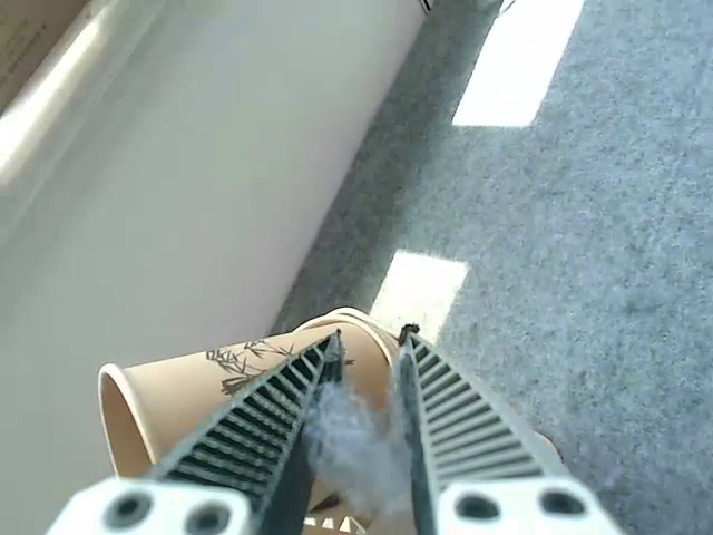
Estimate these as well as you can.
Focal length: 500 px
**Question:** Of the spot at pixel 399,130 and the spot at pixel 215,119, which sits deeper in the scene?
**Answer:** the spot at pixel 399,130

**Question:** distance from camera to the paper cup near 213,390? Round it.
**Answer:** 0.15 m

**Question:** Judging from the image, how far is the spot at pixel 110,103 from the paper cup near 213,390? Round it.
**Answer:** 0.30 m

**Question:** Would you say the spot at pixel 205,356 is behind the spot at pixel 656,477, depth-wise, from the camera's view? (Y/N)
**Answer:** N

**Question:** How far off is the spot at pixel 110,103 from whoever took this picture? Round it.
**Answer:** 0.37 m

